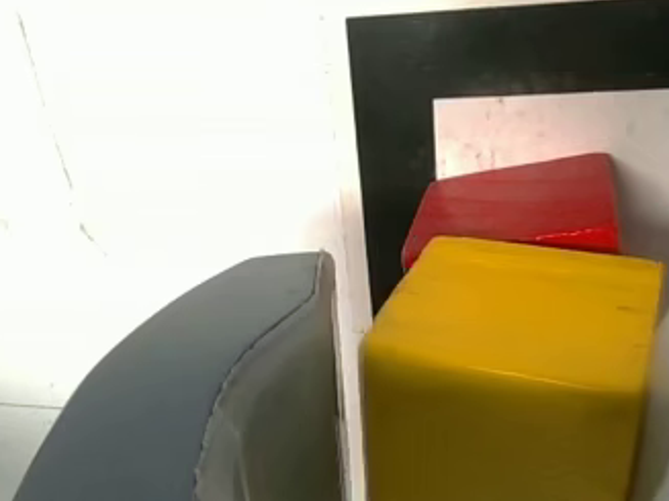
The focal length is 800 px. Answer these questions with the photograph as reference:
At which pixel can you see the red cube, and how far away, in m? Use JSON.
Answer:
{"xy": [514, 205], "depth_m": 0.163}

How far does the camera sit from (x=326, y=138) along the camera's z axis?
0.191 meters

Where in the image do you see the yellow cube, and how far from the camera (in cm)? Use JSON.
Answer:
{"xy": [506, 393], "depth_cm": 10.9}

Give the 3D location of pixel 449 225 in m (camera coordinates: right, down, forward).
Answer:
(0.023, -0.005, 0.161)

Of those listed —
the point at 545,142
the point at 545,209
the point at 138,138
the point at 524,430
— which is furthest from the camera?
the point at 138,138

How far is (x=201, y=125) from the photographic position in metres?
0.196

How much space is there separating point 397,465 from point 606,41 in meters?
0.101

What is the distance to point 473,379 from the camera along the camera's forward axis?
11.0 cm

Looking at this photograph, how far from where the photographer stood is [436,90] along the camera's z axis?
180 mm

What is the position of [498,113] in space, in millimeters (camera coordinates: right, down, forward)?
(36, -30, 179)

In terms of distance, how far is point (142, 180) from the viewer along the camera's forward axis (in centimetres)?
20.6

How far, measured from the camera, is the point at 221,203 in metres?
0.204

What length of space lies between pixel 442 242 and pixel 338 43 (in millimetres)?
60

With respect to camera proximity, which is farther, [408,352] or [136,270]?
[136,270]

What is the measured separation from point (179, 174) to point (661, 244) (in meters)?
0.117

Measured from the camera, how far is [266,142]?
19.4 centimetres

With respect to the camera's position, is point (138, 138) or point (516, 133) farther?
point (138, 138)

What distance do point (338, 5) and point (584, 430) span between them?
0.110 m

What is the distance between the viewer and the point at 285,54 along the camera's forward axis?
7.26 inches
